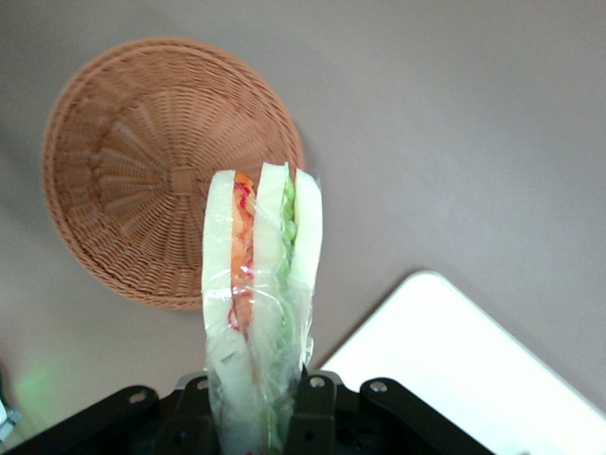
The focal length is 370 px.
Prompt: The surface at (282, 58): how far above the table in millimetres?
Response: ~0 millimeters

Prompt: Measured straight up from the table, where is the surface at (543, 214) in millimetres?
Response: ~0 millimeters

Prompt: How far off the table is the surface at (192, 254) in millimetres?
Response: ~16 millimeters

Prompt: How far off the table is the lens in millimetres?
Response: ~447 millimeters

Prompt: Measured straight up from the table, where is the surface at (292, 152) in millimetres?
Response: ~53 millimeters

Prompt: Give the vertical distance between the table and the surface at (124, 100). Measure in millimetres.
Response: ~18 millimeters

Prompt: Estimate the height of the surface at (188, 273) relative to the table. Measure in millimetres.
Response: ~21 millimeters

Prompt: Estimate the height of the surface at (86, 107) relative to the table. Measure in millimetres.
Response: ~41 millimeters

